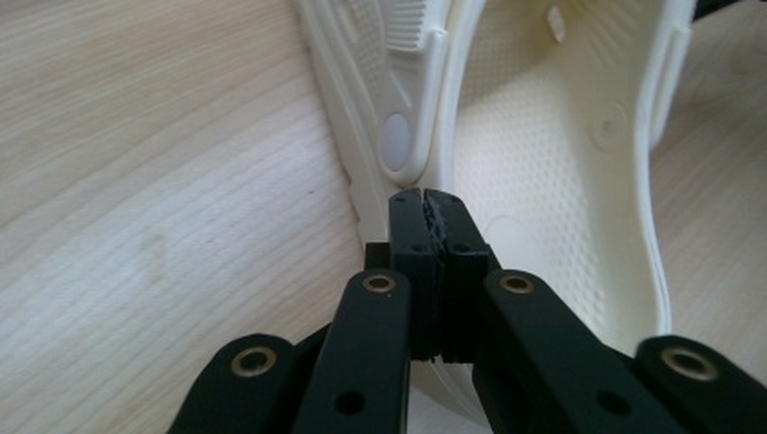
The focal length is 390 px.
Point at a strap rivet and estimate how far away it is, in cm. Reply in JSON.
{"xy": [395, 141], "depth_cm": 11.5}
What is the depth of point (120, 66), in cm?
15.0
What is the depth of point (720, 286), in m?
0.20
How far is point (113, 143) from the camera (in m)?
0.14
